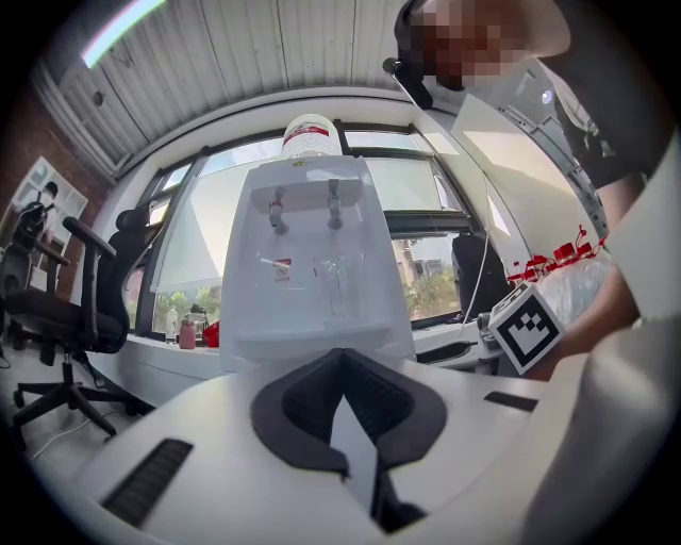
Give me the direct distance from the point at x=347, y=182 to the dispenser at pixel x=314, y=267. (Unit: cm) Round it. ~19 cm
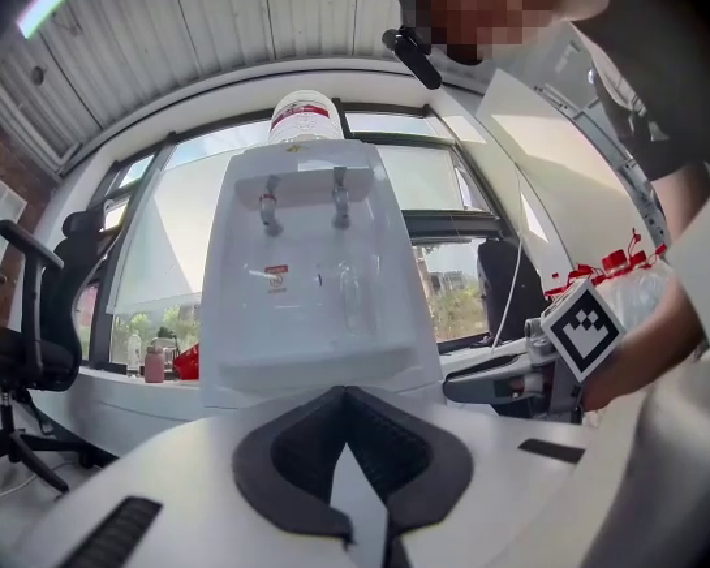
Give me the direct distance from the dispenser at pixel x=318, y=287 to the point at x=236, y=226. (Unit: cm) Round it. ~17 cm
